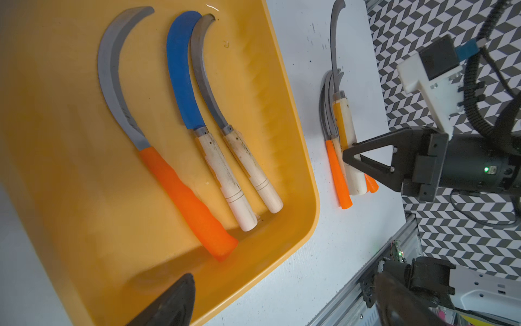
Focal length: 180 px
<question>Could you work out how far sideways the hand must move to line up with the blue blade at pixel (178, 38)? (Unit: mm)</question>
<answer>left: 113</answer>
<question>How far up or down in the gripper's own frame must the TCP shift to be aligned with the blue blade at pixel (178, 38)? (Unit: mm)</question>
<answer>up: 122</answer>
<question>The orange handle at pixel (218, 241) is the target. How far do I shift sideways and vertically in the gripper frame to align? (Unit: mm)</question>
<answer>left: 62 / down: 80</answer>
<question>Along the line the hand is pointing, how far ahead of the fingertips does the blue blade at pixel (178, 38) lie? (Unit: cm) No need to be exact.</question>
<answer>20</answer>
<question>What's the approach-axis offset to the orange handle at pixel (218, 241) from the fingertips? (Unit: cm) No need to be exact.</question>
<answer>9</answer>
